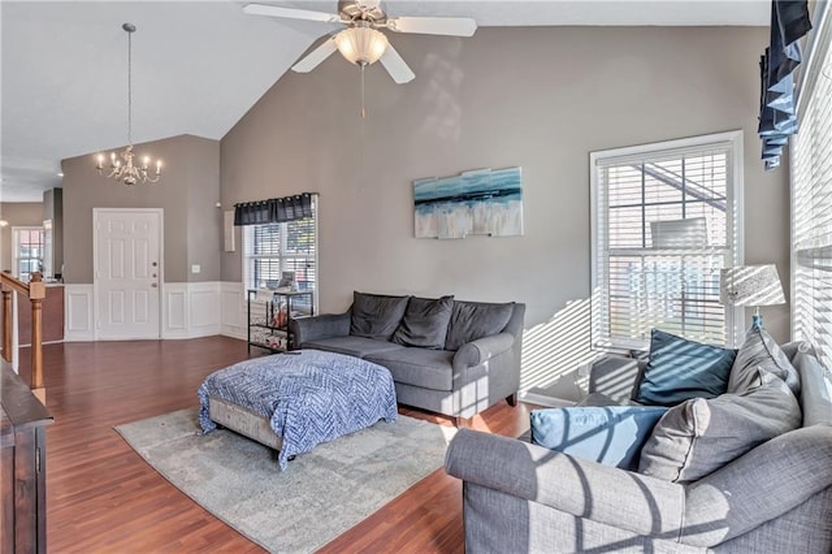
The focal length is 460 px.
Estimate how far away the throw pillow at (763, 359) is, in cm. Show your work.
Endpoints: (728, 382), (800, 382)
Physical span ≈ 30.5 cm
Span in pixels = 800 - 728 = 72 px
Distance = focal length * physical span / span in pixels = 460 * 30.5 / 72 = 194.9 cm
